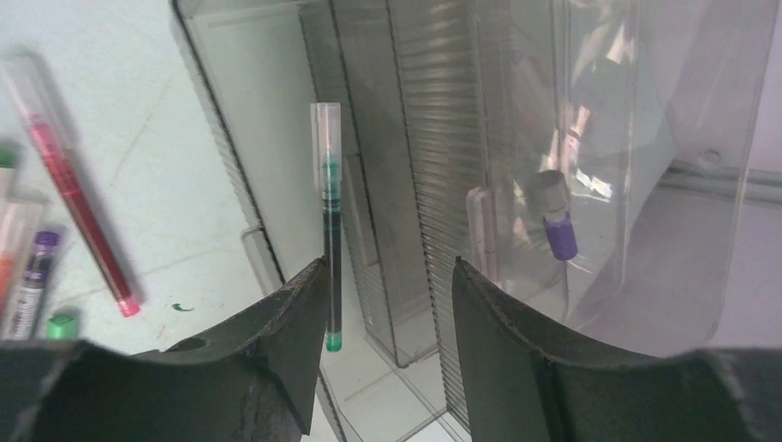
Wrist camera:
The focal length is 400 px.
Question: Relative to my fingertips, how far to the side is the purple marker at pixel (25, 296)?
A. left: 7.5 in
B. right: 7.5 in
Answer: A

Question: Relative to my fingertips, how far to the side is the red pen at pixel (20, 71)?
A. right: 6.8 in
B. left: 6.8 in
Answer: B

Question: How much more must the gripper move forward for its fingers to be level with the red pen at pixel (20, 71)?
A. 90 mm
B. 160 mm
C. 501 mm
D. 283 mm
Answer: A

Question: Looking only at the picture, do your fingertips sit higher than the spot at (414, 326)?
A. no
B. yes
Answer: B

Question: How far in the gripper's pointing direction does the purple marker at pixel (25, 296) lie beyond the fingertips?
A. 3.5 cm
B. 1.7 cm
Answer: B

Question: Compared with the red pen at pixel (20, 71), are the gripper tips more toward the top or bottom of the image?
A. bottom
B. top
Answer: A

